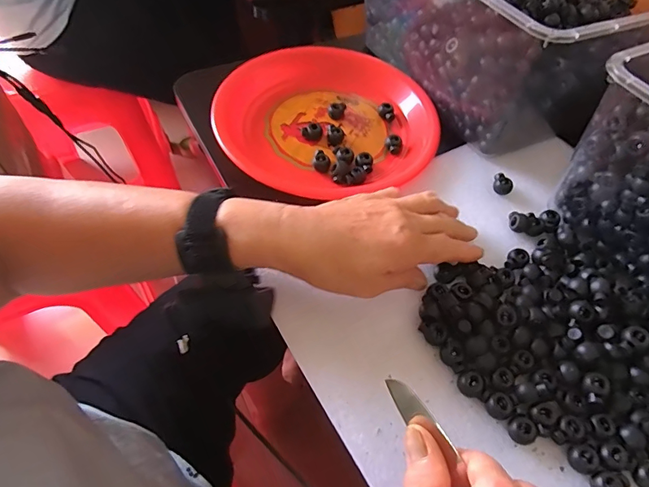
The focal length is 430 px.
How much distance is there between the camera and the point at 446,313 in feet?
1.047

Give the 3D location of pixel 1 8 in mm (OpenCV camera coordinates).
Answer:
(-546, -397, 728)

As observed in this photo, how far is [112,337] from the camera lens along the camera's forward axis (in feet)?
1.696

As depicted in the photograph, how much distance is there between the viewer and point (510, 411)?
0.957 ft

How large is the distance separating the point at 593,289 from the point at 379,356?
6.82 inches

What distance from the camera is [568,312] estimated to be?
327mm

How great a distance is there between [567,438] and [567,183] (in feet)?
0.701

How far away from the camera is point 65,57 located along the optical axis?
2.708ft

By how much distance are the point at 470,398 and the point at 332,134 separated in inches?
11.13

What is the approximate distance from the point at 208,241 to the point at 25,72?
0.805 metres

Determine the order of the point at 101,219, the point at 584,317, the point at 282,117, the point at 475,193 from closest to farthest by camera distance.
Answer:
the point at 101,219, the point at 584,317, the point at 475,193, the point at 282,117

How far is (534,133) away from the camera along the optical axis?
1.472 feet

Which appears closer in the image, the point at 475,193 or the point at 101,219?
the point at 101,219

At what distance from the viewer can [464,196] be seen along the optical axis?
1.349 ft

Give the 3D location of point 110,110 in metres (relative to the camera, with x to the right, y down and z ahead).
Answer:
(-0.462, -0.288, 0.930)

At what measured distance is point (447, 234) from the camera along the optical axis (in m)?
0.337

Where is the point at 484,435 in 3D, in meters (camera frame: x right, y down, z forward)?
(0.108, 0.130, 0.290)

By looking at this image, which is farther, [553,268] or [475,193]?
[475,193]

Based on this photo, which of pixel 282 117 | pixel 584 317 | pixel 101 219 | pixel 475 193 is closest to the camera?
pixel 101 219

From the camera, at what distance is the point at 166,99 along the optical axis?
1.008 metres

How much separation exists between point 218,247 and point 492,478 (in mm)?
206

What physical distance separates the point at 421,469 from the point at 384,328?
4.26 inches

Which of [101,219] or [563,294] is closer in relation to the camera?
[101,219]
